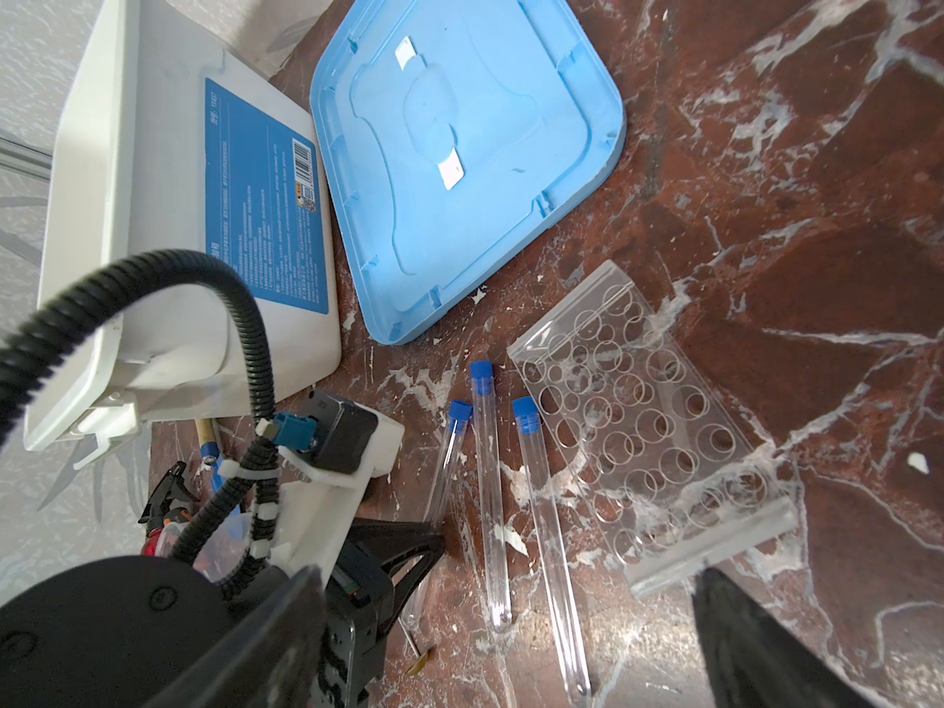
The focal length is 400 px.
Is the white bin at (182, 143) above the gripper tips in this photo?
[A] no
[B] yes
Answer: [B] yes
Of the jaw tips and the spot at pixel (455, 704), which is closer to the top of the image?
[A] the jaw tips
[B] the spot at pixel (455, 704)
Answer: [A] the jaw tips
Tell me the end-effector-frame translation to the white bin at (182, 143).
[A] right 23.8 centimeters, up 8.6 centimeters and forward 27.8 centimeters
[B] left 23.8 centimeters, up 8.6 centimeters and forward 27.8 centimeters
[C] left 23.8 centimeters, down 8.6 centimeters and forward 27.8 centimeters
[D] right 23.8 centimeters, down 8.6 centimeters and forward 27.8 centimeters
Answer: [B] left 23.8 centimeters, up 8.6 centimeters and forward 27.8 centimeters
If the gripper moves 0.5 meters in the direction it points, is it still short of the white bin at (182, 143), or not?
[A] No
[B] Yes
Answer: [A] No
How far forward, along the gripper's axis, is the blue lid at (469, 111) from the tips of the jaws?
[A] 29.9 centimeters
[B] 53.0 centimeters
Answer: [A] 29.9 centimeters
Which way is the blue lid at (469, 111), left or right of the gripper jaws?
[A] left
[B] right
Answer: [A] left
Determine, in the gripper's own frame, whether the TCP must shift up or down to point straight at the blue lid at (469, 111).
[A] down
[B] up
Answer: [B] up
